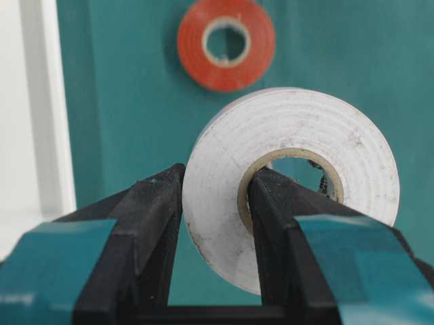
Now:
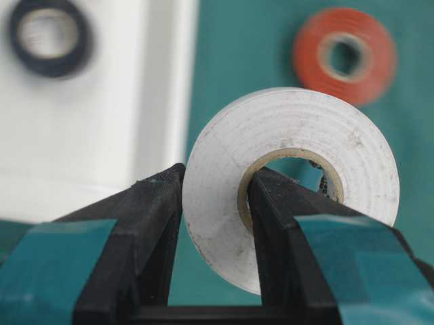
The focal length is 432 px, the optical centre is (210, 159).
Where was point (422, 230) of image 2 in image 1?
hidden
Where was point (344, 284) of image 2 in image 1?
on the gripper
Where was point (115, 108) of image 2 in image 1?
[11, 136]
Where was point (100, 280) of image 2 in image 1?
on the gripper
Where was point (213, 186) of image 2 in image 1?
moved
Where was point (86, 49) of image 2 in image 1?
out of view
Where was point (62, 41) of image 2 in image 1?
out of view
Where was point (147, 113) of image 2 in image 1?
[42, 134]
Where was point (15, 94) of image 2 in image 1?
out of view
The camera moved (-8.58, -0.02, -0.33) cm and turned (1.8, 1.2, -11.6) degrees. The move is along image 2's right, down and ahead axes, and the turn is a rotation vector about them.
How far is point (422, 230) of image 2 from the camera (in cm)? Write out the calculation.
Same point in image 1: hidden, so can't triangulate
Depth ≈ 36.1 cm
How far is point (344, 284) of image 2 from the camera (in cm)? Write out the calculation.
Same point in image 1: it moves with the camera, so can't triangulate
Depth ≈ 7.2 cm
